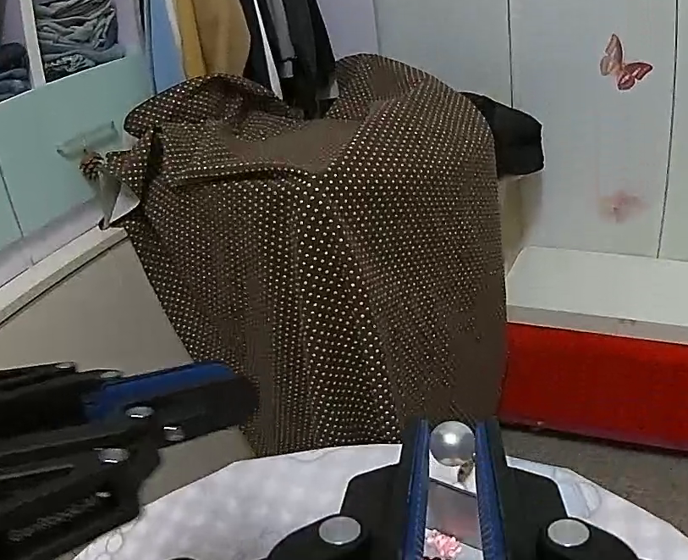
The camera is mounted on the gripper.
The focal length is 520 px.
Of point (40, 378) and point (511, 154), which one is farther from the camera? Answer: Point (511, 154).
What depth does the camera see point (293, 6) at? A rough figure will do. Say it as you would aloud. Answer: One hundred thirteen centimetres.
Determine the distance from point (366, 66) to point (655, 292). A rough figure will do. Say it as you would aloud. Answer: Eighty-four centimetres.
Check if point (366, 66) is closer to camera than point (661, 385). Return a boolean. Answer: False
From the camera, how far is point (655, 292)? A rough figure will do. Say it as you would aloud. Answer: One hundred three centimetres.
What's the depth of point (401, 289) in this frame? A rough figure will do. Say it as you would aloud. Answer: Seventy-nine centimetres.
how far is point (40, 378) from point (511, 154) in real life
A rough figure will do. Say it as you would aloud. Answer: One hundred five centimetres.
Point (401, 289) from point (293, 6), distance? A rough figure will do. Say it as you would aloud. Answer: Seventy-eight centimetres.
